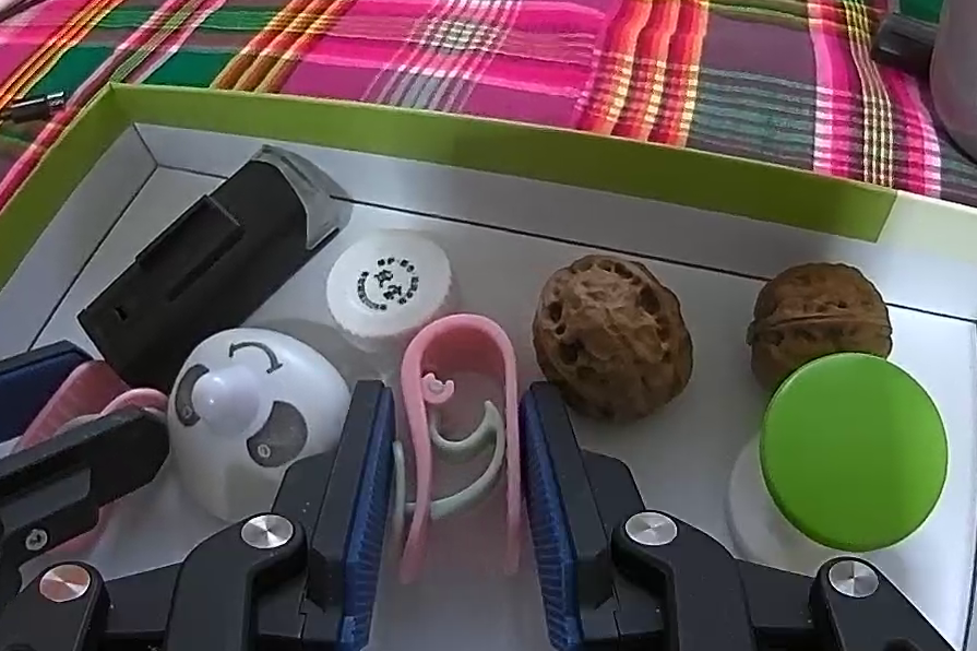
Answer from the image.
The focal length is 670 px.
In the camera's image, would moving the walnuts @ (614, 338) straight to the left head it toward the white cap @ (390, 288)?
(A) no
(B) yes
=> B
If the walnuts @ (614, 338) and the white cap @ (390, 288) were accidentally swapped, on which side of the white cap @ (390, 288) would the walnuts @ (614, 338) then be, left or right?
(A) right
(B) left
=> B
